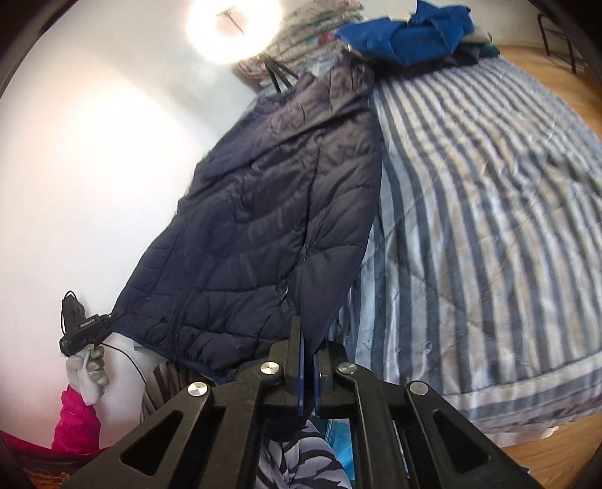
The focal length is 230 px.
[INFO] point (184, 130) compared to point (317, 193), nearer: point (317, 193)
[INFO] closest between point (464, 111) and point (189, 392): point (189, 392)
[INFO] depth to point (308, 182): 25 cm
[INFO] point (353, 201) depth: 16 cm
[INFO] measured depth of point (259, 342): 19 cm
[INFO] spatial distance point (308, 182) to point (353, 201): 10 cm
